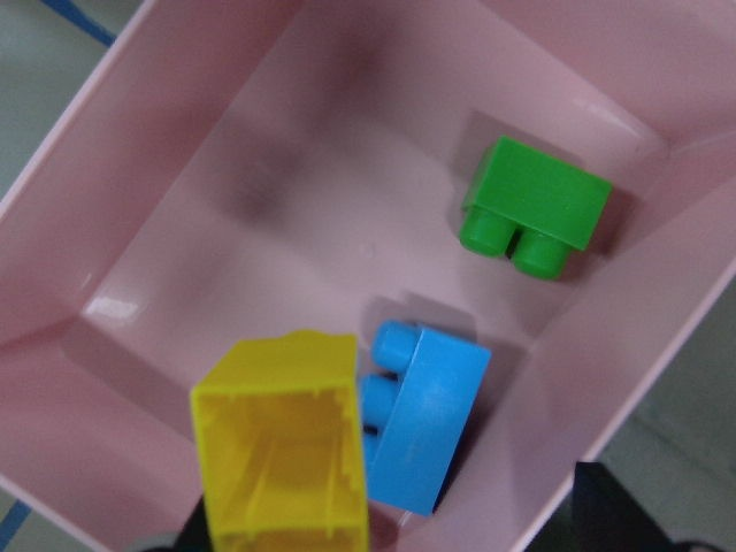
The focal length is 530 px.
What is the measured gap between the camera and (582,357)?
0.837 ft

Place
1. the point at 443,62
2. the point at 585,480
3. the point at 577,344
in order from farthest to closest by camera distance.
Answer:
the point at 443,62 > the point at 577,344 > the point at 585,480

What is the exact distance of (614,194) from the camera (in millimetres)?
304

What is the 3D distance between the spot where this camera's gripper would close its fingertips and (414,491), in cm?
12.7

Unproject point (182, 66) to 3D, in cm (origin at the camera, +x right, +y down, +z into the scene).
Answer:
(-8.5, -9.5, 23.9)

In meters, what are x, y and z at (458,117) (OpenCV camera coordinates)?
(0.049, -0.090, 0.301)

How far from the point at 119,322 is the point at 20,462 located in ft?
0.32

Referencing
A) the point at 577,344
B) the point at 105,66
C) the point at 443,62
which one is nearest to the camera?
the point at 105,66

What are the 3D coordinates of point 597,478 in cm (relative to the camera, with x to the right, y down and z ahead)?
(5.6, 5.0, 13.2)

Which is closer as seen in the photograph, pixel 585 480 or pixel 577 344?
pixel 585 480

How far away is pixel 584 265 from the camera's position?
0.30 m

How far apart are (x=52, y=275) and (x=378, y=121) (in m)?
0.18

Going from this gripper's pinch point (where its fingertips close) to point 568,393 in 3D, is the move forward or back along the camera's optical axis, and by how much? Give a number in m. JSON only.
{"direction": "forward", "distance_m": 0.086}

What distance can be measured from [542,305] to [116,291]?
24.2cm

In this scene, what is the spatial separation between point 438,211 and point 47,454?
0.23 metres

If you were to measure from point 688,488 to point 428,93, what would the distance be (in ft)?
0.90

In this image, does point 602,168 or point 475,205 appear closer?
point 475,205

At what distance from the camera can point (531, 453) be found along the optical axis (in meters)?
0.24

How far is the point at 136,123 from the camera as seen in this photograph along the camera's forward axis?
9.32 inches

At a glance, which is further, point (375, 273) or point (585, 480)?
point (375, 273)

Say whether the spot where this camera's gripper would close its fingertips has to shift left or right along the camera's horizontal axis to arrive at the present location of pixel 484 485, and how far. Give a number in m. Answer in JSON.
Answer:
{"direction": "right", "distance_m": 0.043}

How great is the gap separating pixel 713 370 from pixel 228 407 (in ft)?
1.01

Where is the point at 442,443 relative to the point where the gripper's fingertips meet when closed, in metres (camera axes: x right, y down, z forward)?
(0.024, 0.028, 0.115)

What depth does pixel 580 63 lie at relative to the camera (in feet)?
0.96

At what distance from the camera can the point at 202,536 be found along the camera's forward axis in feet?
0.36

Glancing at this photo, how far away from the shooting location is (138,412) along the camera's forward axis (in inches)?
11.88

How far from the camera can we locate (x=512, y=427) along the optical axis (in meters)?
0.27
